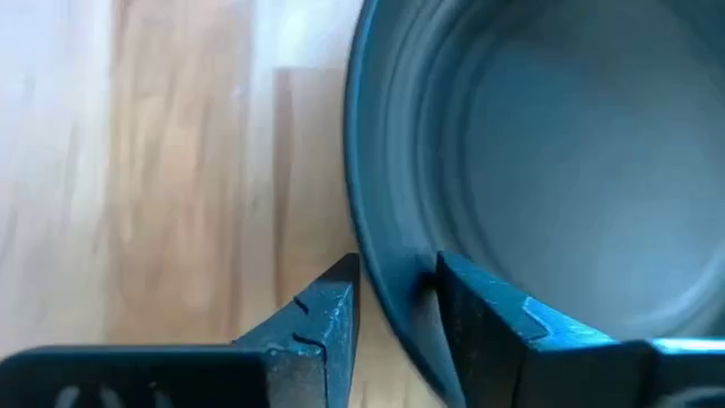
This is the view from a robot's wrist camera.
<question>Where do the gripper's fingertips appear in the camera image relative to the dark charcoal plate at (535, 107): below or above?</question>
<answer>below</answer>
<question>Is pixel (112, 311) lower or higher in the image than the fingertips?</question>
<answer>lower</answer>
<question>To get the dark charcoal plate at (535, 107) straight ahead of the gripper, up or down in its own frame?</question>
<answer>up</answer>
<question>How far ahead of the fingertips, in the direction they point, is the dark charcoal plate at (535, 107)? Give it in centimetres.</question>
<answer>3.0 cm</answer>
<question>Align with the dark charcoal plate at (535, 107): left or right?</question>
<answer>right</answer>
